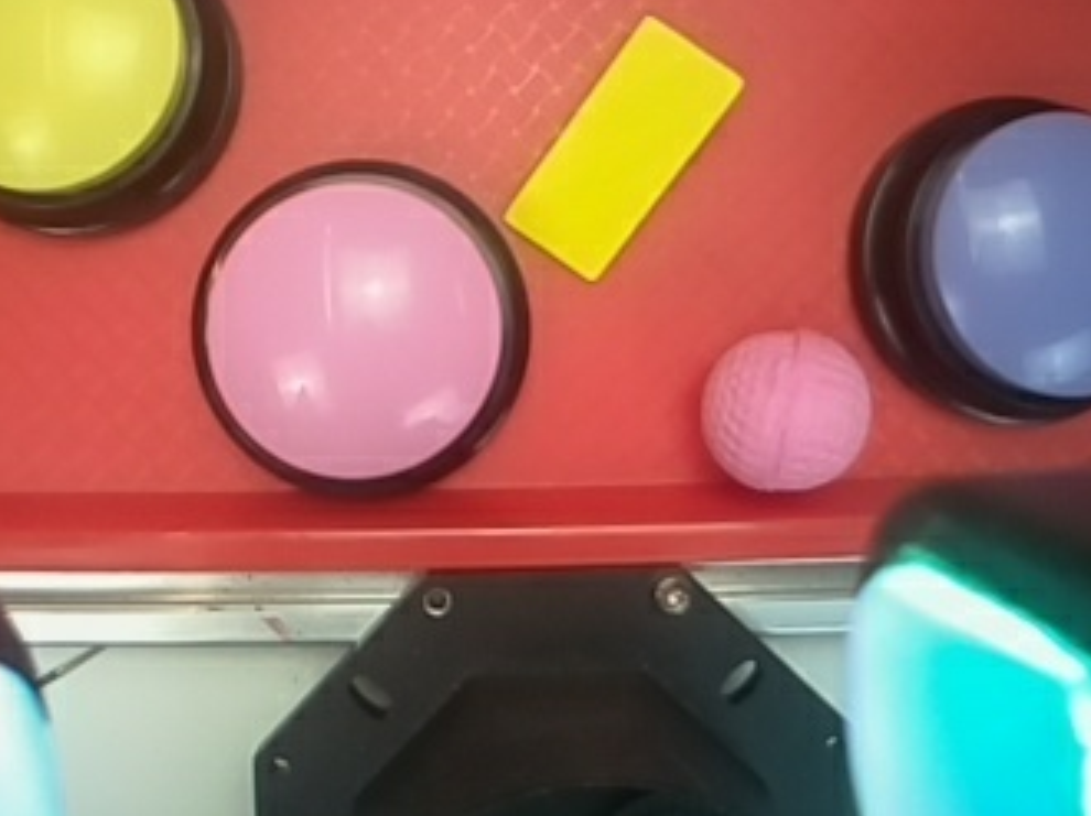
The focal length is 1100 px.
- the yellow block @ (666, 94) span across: 30 mm
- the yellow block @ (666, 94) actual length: 65 mm
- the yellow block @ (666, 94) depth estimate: 282 mm
